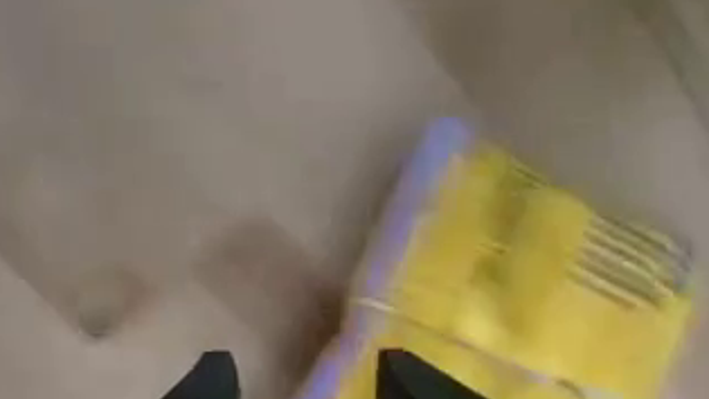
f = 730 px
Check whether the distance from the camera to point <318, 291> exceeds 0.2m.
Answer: No.
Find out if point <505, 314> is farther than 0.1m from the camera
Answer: Yes.
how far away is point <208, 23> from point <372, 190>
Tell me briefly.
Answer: My estimate is 0.046m.
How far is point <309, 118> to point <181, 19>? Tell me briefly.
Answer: 0.031m or so.
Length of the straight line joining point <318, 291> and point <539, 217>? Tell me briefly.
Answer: About 0.046m.
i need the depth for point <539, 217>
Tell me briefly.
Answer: Looks like 0.150m.
